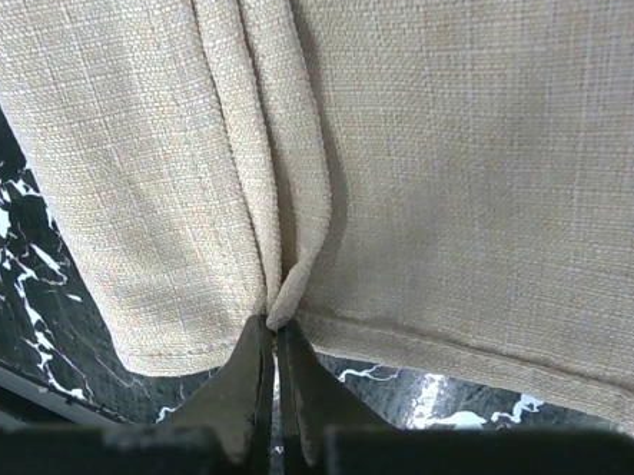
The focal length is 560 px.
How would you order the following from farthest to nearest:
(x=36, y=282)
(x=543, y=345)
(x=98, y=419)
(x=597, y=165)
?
(x=98, y=419), (x=36, y=282), (x=543, y=345), (x=597, y=165)

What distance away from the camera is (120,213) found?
0.13 meters

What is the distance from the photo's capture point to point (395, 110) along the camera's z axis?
0.11 meters

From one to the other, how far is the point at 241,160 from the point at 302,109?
0.72 inches

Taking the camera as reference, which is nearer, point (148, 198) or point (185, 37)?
point (185, 37)

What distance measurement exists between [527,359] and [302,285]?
0.176 ft

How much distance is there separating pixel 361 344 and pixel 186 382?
81 mm

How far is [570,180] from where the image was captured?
10.2cm

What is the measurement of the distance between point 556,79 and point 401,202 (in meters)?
0.04

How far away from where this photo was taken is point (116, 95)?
117 mm

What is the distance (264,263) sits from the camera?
132mm

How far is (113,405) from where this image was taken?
0.735 feet

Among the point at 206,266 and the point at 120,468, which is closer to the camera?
the point at 120,468

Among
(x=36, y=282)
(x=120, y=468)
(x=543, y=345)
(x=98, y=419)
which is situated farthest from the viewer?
(x=98, y=419)

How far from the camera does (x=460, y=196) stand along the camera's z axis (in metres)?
0.11

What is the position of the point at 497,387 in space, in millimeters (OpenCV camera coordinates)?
(43, 36, 135)

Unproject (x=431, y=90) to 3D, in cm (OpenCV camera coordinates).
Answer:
(2.0, -2.6, 10.3)

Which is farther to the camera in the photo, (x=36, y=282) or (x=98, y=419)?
(x=98, y=419)

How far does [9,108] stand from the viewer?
4.76 inches

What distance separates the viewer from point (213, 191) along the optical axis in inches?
4.99

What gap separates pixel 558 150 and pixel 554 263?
0.079ft

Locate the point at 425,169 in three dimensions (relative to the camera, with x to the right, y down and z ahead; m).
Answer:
(0.021, -0.013, 0.113)
